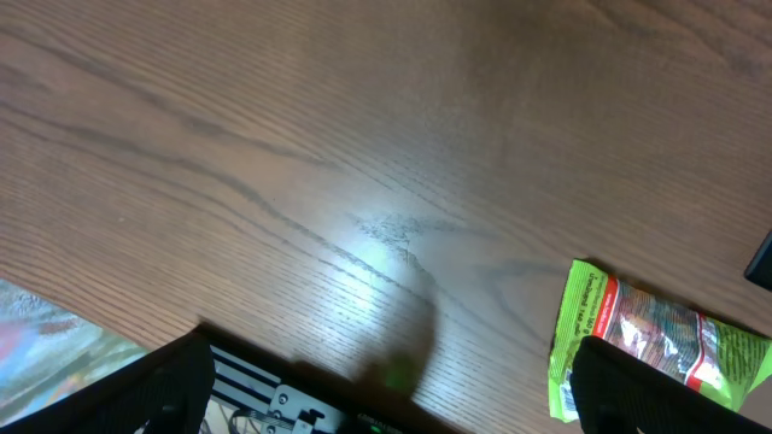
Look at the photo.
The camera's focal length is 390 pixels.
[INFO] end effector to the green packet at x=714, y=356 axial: 145 mm
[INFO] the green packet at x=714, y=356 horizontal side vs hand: right
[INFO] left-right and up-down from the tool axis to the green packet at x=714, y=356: 245 mm right, 148 mm down
